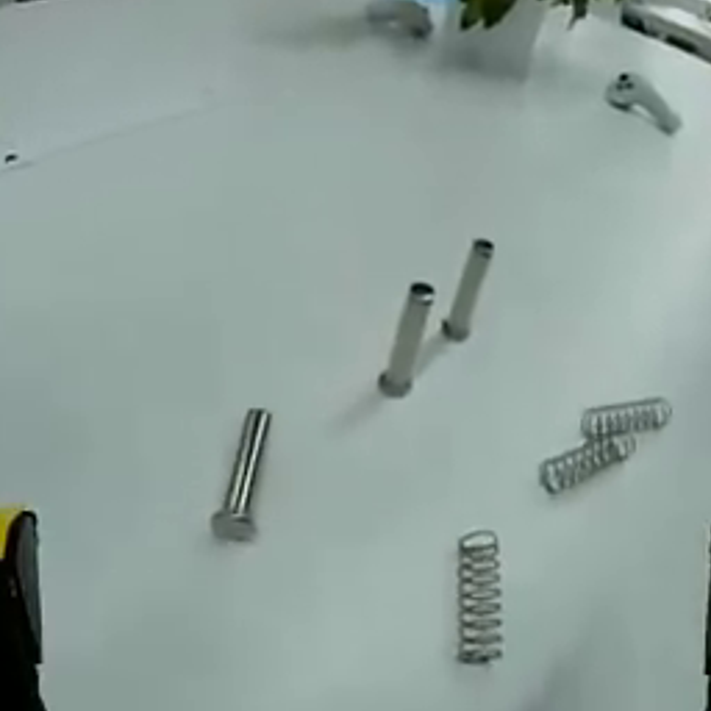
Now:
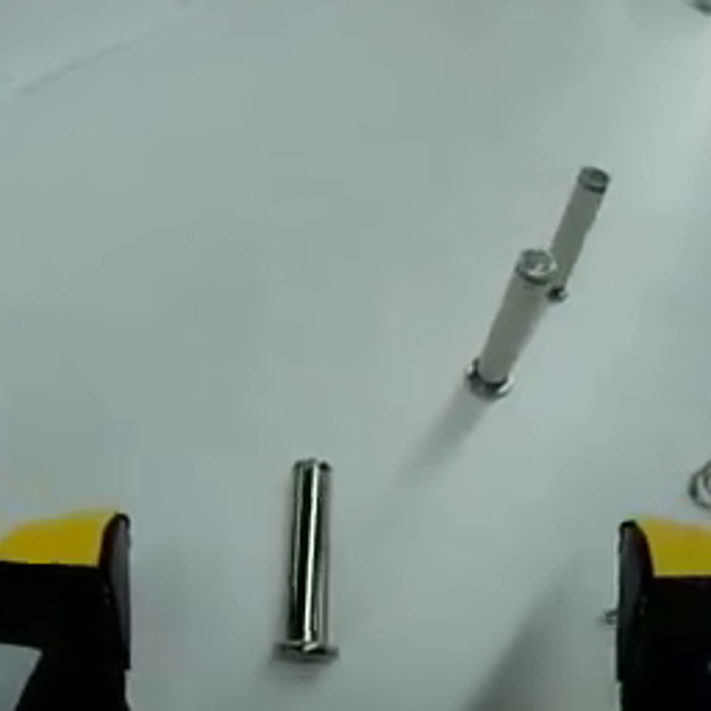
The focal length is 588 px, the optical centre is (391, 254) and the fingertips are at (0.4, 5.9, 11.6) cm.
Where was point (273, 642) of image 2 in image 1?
[213, 516]
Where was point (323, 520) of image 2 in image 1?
[261, 446]
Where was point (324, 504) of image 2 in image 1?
[265, 437]
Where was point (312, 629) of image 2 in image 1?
[245, 508]
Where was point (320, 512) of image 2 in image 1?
[263, 441]
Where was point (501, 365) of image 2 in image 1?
[401, 371]
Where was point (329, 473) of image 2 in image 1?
[271, 420]
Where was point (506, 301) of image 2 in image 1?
[403, 321]
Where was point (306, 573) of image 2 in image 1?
[245, 474]
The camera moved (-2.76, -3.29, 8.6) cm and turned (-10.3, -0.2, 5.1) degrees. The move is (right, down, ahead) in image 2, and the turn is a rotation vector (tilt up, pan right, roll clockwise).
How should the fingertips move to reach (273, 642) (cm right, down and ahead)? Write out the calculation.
In image 1: (213, 516)
Lens distortion: too large to triangulate
Estimated depth ≈ 13.0 cm
Right of the camera ≈ -3.2 cm
Down from the camera ≈ 10.4 cm
From the fingertips = (right, down, depth) - fingertips = (-3.2, 10.4, 13.0) - (0.4, 5.9, 11.6) = (-3.6, 4.5, 1.4) cm
Between the fingers? no
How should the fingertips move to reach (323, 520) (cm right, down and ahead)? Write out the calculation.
In image 1: (261, 446)
Lens distortion: significant, but it mostly cancels in the depth
With the camera's turn undone = (261, 446) rotated by (10.3, 0.2, -5.1) degrees = (281, 344)
Parallax in y = 344 - 520 = -176 px
Pixels from centre = 344 - 254 = 90 px
Depth = (focal length * move down - pixels from centre * move ahead) / parallax = (588 * (-3.29) - 90 * 8.6) / (-176) = (-1934.52 - 774) / (-176) = -2708.52 / (-176) = 15.4 cm
Right of the camera ≈ -1.9 cm
Down from the camera ≈ 7.5 cm
From the fingertips = (right, down, depth) - fingertips = (-1.9, 7.5, 15.4) - (0.4, 5.9, 11.6) = (-2.3, 1.6, 3.8) cm
Between the fingers? no
